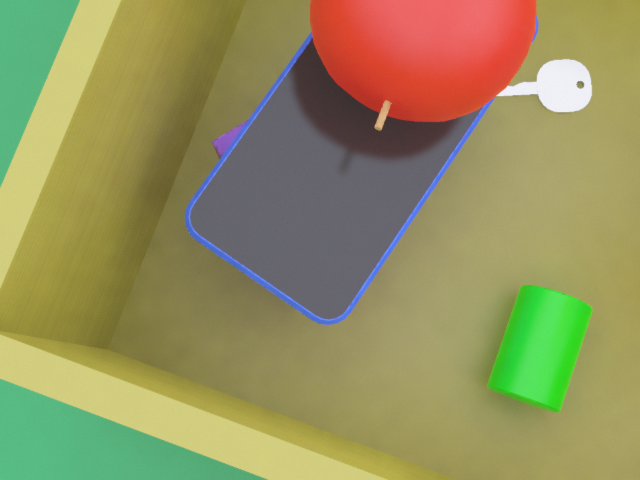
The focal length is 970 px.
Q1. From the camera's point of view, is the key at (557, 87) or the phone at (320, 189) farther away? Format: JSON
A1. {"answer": "key"}

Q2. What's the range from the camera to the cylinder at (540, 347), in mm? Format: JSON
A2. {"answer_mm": 407}

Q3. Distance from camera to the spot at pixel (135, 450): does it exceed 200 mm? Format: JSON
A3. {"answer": true}

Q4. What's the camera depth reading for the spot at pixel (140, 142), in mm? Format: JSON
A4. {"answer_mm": 366}

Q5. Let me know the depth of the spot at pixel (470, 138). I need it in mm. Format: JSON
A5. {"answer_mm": 454}

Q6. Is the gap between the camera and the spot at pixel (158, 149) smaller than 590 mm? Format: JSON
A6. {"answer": true}

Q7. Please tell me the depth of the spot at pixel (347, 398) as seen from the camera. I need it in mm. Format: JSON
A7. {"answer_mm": 435}

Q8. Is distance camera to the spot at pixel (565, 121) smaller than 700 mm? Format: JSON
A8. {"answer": true}

